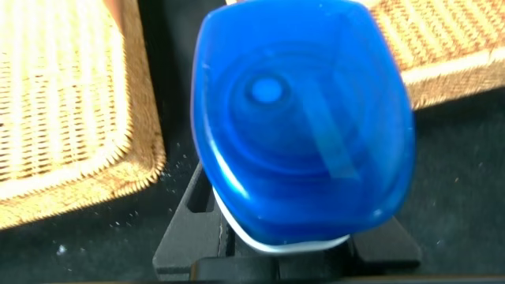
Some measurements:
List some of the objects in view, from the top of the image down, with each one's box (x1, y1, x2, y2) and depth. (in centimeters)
- wicker basket: [0, 0, 165, 229], 21.4 cm
- wicker basket: [354, 0, 505, 108], 23.3 cm

